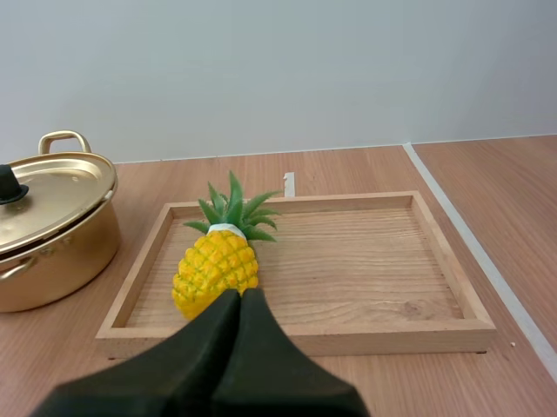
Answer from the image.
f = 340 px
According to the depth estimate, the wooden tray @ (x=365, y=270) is 27.8 cm from the camera.
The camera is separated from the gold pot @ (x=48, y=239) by 24.9 cm.
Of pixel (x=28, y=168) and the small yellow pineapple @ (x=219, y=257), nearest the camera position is the small yellow pineapple @ (x=219, y=257).
